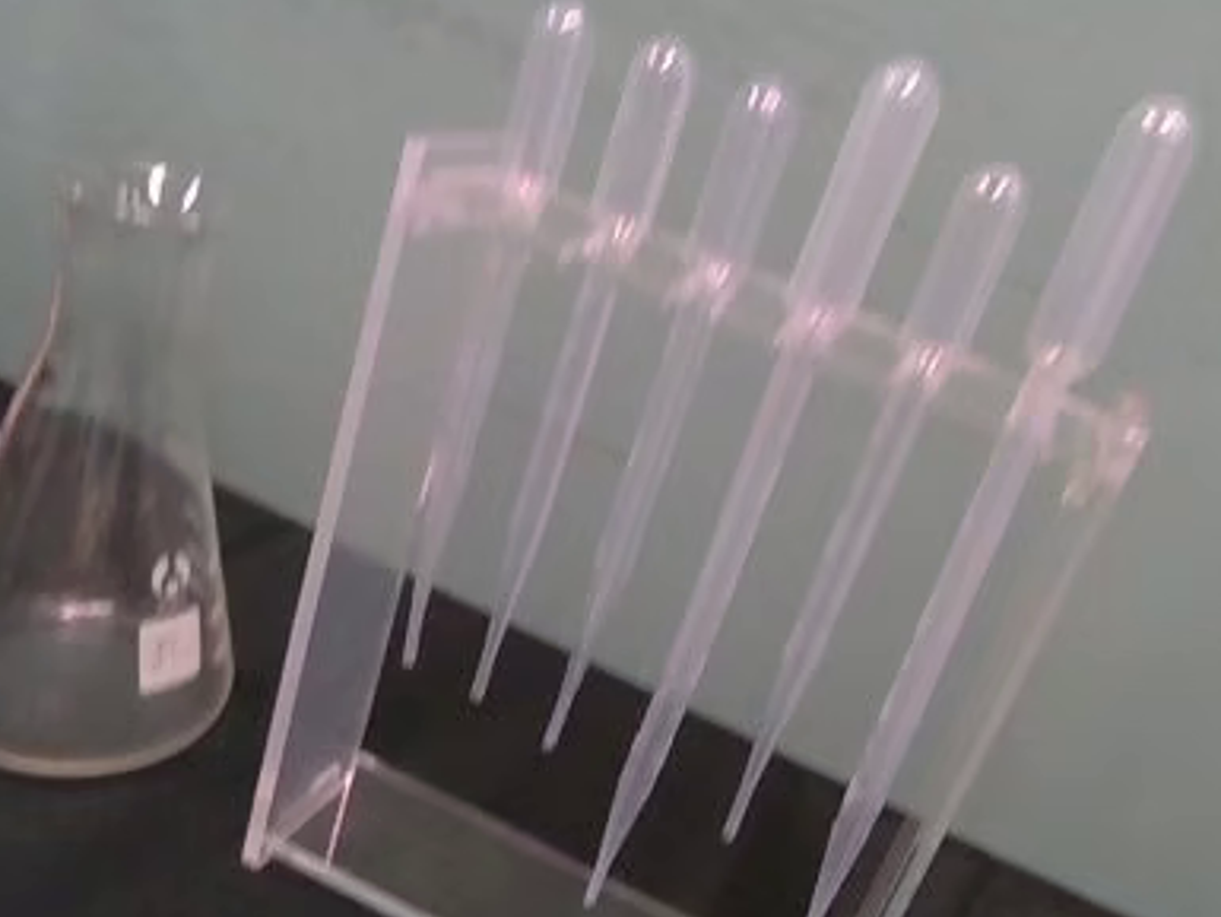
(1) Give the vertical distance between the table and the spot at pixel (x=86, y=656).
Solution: 3.5 centimeters
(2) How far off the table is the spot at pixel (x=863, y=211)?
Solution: 20.4 centimeters
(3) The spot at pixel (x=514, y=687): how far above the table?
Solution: 0.0 centimeters
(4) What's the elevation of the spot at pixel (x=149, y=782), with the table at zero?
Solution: 0.0 centimeters
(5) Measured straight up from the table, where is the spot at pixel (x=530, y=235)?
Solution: 17.4 centimeters
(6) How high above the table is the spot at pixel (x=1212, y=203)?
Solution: 20.7 centimeters
